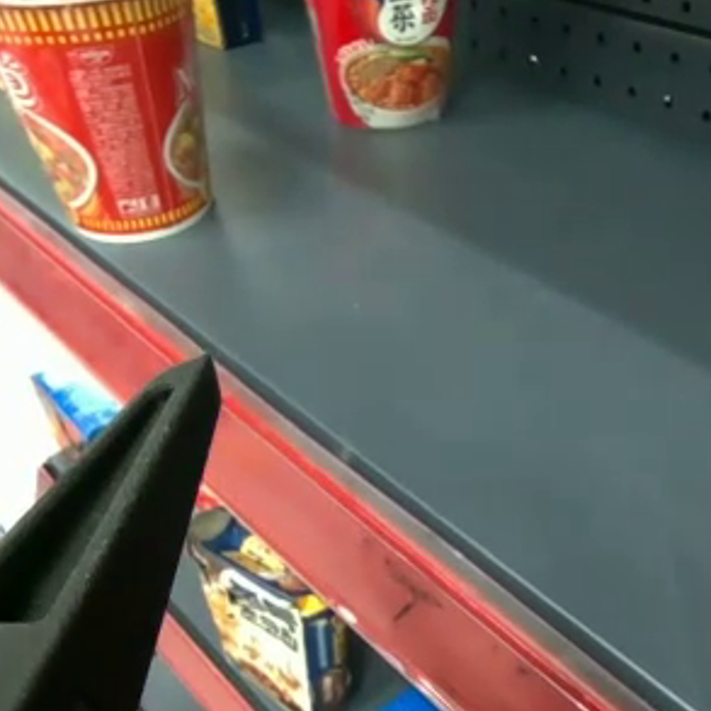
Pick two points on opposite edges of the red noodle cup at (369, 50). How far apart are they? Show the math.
True size ≈ 7.1 cm
Edge pixels: (319, 50), (450, 50)
Size in the image = 450 - 319 = 131 px
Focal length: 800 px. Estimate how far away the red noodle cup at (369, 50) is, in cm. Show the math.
Depth = focal length · true size / size in the image = 800 · 7.1 / 131 = 43.4 cm
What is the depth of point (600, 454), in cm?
26.5
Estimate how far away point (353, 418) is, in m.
0.280
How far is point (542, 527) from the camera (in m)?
0.244
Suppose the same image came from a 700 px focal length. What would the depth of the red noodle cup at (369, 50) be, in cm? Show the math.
Depth = focal length · true size / size in the image = 700 · 7.1 / 131 = 37.9 cm
